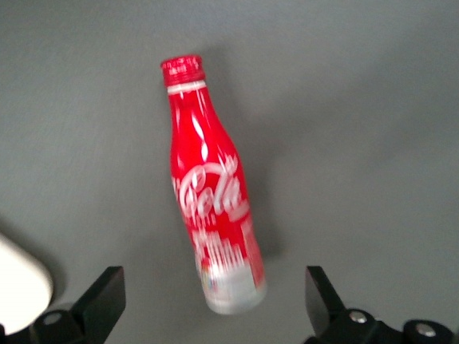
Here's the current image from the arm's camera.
Prompt: In this image, how far are the gripper's fingertips from the bottle at (207, 173), in centimetres? Roughly is fine.
Response: 6 cm.

